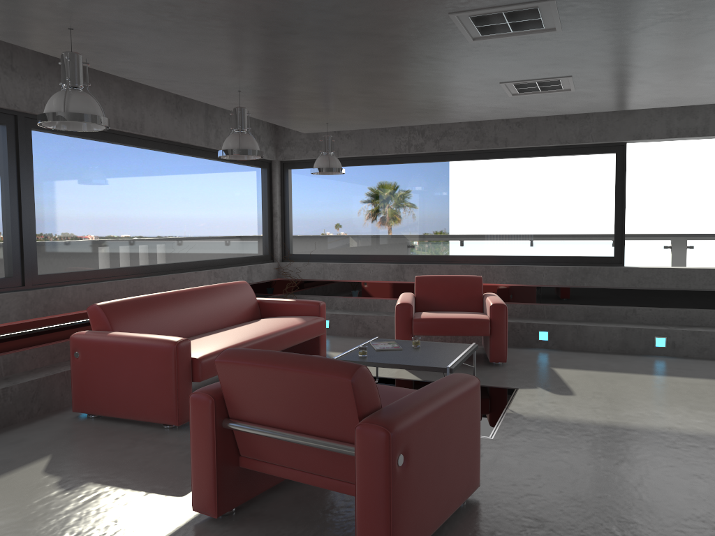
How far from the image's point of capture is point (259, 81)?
493cm

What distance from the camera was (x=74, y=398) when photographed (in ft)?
15.9

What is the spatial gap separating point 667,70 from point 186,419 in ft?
14.7

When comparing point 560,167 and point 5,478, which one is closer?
point 5,478

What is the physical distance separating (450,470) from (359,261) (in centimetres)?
591

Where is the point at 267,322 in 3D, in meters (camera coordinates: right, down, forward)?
(-0.92, 0.55, 6.34)

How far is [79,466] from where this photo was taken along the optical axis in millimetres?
3857

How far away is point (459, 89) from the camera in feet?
17.4

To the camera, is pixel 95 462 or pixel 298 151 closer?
pixel 95 462

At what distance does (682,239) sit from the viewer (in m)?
9.25

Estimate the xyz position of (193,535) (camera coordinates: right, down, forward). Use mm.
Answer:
(-790, 1286, 2975)

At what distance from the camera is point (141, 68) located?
449 cm

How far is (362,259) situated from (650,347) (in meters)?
3.85

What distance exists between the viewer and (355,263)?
8727mm

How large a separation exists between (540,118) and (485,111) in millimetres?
1660

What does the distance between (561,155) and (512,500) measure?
5.45 meters

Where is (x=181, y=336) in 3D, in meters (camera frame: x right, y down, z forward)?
(-1.60, 0.62, 5.64)

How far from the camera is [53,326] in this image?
5.42 metres

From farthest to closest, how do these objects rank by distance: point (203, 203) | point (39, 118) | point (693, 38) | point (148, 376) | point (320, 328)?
1. point (203, 203)
2. point (320, 328)
3. point (148, 376)
4. point (693, 38)
5. point (39, 118)

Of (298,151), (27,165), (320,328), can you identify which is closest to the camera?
(27,165)

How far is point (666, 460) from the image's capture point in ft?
12.7

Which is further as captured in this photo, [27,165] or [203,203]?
[203,203]

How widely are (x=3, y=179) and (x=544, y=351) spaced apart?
5.81m
